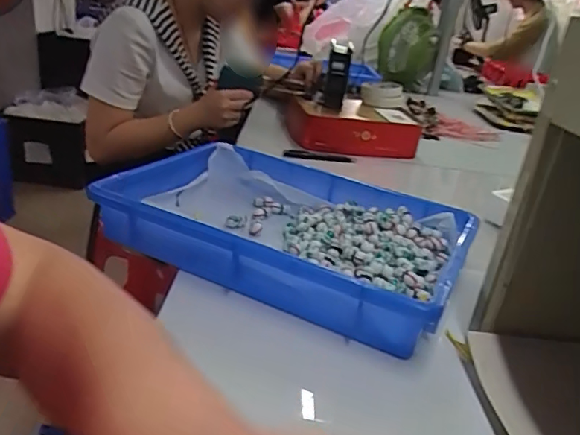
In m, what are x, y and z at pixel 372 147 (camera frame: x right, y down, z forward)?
(0.155, -0.130, 0.947)

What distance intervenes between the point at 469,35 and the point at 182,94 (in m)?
1.691

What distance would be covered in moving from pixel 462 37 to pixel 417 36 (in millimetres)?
795

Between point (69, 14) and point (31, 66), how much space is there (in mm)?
363

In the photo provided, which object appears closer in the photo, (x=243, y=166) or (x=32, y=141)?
(x=243, y=166)

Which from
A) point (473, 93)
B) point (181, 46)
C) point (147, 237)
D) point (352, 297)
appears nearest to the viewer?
point (352, 297)

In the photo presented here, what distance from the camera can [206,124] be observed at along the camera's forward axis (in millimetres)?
1049

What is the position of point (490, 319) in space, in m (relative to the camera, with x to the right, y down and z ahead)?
(0.172, 0.088, 0.435)

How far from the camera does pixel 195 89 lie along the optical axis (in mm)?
1127

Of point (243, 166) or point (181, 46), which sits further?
point (181, 46)

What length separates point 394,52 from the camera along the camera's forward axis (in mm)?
1625

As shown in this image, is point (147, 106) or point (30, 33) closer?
point (147, 106)

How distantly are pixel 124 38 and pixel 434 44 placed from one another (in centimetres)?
90.9

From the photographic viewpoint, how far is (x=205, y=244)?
0.472 metres

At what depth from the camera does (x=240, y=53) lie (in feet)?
4.104

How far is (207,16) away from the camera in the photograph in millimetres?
1099

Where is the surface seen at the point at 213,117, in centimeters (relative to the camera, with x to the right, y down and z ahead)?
(-15.6, -20.4, 103.0)

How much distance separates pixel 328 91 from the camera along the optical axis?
1052mm

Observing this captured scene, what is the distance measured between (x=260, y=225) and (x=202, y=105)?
20.42 inches

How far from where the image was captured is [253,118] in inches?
41.77

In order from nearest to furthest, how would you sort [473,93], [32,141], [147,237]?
[147,237], [473,93], [32,141]

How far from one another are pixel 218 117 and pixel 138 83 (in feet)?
0.565

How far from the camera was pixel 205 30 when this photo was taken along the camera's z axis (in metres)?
1.131
